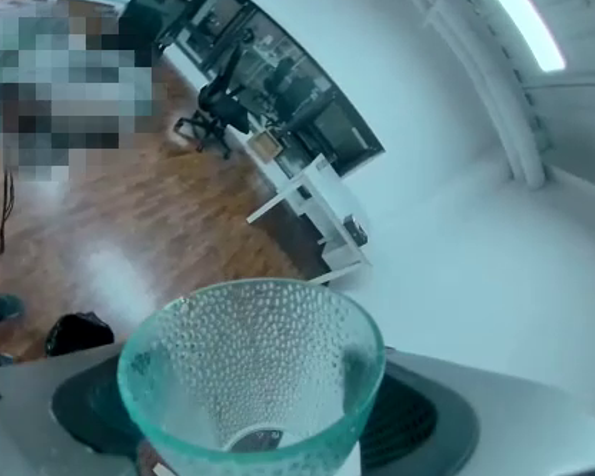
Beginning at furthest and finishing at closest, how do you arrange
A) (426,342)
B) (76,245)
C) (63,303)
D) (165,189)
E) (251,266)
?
(251,266), (165,189), (426,342), (76,245), (63,303)

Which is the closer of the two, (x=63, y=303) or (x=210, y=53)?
(x=63, y=303)

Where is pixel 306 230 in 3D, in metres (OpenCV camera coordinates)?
(0.116, -0.088, 2.685)

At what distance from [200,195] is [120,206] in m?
0.656

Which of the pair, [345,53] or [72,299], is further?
[345,53]

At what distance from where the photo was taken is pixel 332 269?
2.473 metres

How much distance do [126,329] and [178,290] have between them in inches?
14.48

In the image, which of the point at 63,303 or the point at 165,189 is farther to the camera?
the point at 165,189

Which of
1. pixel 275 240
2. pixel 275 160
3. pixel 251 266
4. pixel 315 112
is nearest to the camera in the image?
pixel 251 266

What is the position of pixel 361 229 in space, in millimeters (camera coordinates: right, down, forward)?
(490, -65, 1674)

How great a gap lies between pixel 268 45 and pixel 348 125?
1.362m

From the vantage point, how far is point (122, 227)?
0.985m

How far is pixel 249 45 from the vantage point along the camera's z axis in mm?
1257

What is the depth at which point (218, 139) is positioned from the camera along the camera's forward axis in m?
2.100

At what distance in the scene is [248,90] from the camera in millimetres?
2408

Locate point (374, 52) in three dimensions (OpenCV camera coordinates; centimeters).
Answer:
(84.3, -182.3, 176.4)

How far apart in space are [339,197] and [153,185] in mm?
1506

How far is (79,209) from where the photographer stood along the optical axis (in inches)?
31.79

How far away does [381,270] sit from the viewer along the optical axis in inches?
77.63

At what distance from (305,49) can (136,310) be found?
2790 mm

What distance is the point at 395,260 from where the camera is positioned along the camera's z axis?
1.959 metres

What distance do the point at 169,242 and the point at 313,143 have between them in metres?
2.169

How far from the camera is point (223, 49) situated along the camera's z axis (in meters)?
2.260
